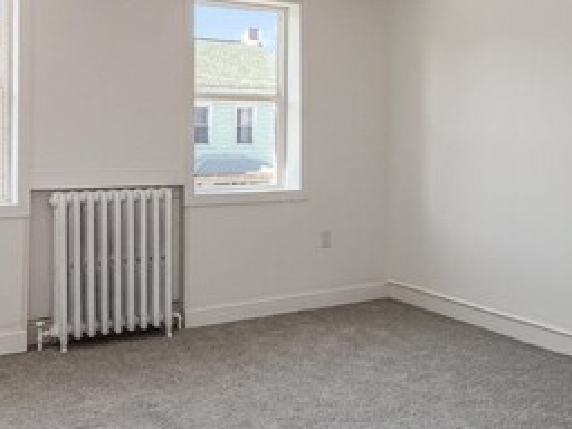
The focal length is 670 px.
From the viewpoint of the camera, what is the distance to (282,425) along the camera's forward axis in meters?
2.97

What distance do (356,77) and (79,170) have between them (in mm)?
2206

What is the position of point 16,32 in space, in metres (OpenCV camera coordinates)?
(-1.53, -1.03, 3.55)

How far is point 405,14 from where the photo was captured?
4931 millimetres

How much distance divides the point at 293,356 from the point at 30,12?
8.05 ft

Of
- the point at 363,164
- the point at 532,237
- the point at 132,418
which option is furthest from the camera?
the point at 363,164

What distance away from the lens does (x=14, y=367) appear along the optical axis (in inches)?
137

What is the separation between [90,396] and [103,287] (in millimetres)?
834

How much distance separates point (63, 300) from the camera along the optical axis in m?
3.73

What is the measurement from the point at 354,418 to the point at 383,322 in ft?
5.07

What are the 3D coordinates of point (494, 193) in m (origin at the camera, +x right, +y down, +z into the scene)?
(1.30, -0.15, 4.43)

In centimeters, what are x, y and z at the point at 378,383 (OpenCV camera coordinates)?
(44, 83, 352)

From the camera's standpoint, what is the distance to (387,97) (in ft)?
16.9

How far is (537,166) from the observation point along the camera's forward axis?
4.17m

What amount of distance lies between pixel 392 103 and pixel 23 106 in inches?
108

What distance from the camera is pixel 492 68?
172 inches

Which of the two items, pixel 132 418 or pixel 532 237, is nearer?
pixel 132 418

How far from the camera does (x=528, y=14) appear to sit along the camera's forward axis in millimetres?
4103

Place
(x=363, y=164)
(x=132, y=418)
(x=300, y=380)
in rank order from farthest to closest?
(x=363, y=164) > (x=300, y=380) > (x=132, y=418)

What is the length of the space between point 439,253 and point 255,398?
2082mm

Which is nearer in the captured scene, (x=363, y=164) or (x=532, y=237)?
(x=532, y=237)

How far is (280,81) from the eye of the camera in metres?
4.73

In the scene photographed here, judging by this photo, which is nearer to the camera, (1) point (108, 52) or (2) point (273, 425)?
(2) point (273, 425)
